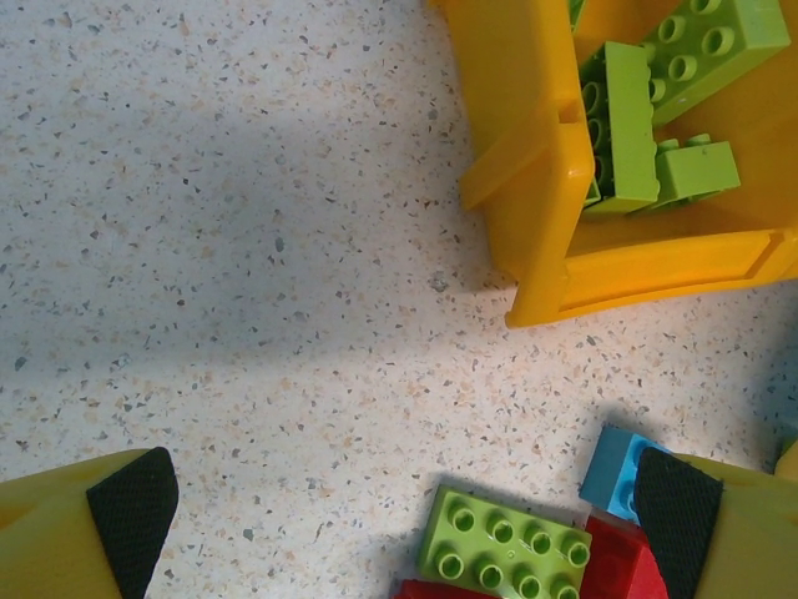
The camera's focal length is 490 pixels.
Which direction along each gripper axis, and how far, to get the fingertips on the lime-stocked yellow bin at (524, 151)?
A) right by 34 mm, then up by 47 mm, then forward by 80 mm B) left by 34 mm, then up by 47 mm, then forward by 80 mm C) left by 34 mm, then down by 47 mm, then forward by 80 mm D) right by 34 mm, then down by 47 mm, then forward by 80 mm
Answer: A)
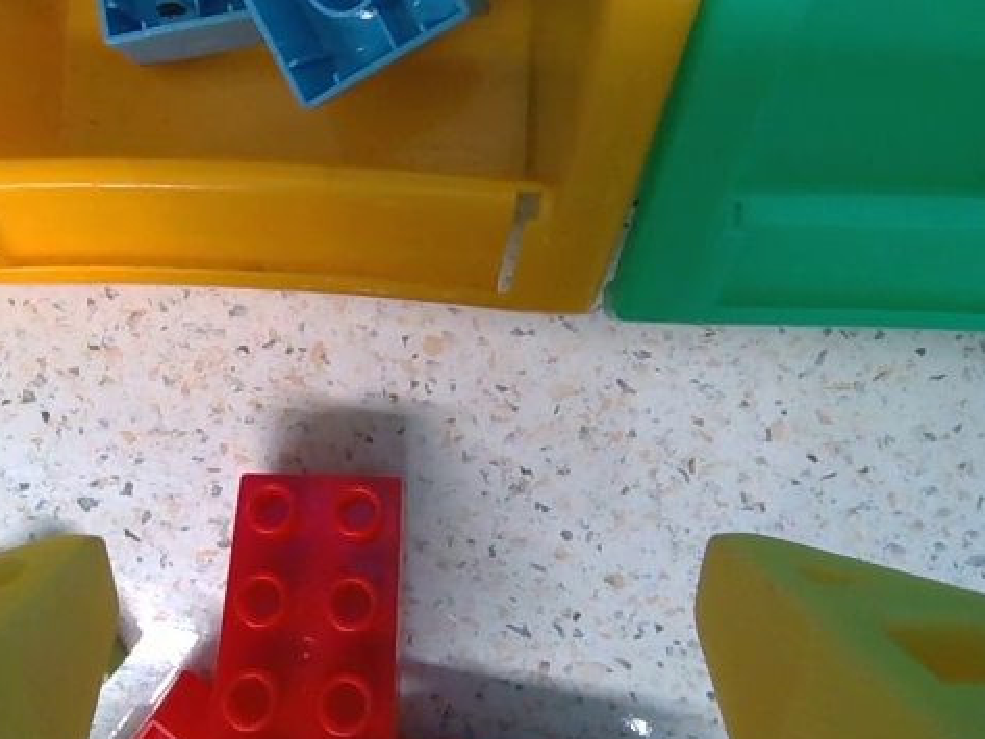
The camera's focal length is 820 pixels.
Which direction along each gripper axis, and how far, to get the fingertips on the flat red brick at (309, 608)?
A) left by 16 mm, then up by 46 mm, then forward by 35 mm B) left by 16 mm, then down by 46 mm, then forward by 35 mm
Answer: B)
